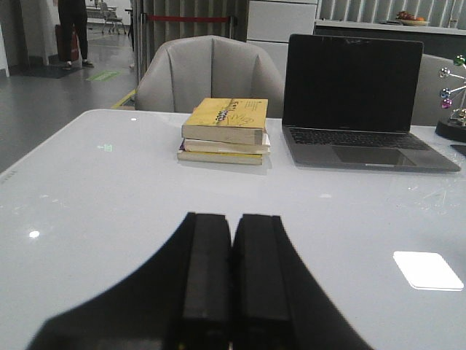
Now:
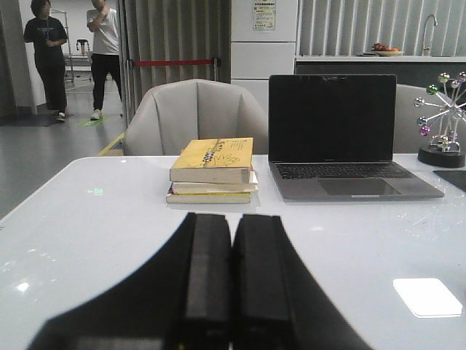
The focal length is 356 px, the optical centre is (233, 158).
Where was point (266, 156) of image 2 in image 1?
[279, 120]
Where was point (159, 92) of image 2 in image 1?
[173, 47]
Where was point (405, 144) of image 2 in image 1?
[424, 116]
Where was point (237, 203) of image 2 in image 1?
[248, 164]
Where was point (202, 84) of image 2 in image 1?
[217, 41]
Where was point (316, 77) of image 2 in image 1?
[339, 39]
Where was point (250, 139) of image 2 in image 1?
[265, 101]
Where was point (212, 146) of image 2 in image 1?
[226, 106]
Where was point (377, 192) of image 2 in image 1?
[391, 162]
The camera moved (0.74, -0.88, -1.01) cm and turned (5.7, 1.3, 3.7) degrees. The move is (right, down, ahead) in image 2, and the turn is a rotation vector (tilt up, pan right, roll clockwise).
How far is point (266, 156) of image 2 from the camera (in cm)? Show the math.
In image 1: (279, 120)
Lens distortion: small
Without the rotation = (279, 120) rotated by (-5.7, -1.3, -3.7) degrees = (269, 153)
Parallax in x = 269 − 266 = 3 px, too small to triangulate
Depth by eye ≈ 92.0 cm
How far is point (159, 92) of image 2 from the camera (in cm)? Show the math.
In image 1: (173, 47)
Lens distortion: small
Without the rotation = (173, 47) rotated by (-5.7, -1.3, -3.7) degrees = (160, 89)
Parallax in y = 89 − 92 = -3 px, too small to triangulate
Depth by eye ≈ 116.1 cm
